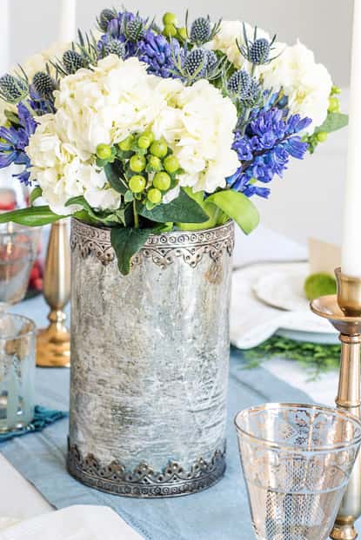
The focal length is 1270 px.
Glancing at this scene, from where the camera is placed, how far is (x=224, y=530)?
1078mm

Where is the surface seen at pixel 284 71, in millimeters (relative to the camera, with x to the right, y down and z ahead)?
(90, -170, 1079)

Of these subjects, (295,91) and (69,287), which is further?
(69,287)

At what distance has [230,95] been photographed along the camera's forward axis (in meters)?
1.04

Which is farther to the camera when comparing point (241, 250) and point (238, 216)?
point (241, 250)

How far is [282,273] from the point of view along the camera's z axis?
1699mm

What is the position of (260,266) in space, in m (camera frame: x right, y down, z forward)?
(0.11, -0.01, 1.75)

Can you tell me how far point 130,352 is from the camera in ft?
3.60

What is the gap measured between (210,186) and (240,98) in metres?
0.09

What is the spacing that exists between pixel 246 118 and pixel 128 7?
2.29 m

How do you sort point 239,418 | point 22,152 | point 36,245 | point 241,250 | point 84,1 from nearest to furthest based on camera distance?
point 239,418, point 22,152, point 36,245, point 241,250, point 84,1

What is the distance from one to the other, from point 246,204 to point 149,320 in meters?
0.13

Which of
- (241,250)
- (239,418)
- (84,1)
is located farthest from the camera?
(84,1)

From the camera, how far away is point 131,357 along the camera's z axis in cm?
110

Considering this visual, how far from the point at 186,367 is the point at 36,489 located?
0.59ft

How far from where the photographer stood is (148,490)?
1.13m

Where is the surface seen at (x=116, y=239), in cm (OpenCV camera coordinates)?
(-5, -3, 105)

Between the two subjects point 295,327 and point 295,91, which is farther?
point 295,327

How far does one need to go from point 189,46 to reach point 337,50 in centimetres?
248

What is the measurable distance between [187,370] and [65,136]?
0.24m

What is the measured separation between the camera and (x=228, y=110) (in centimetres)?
98

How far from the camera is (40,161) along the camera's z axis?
101 centimetres

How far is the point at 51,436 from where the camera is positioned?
1.26 metres
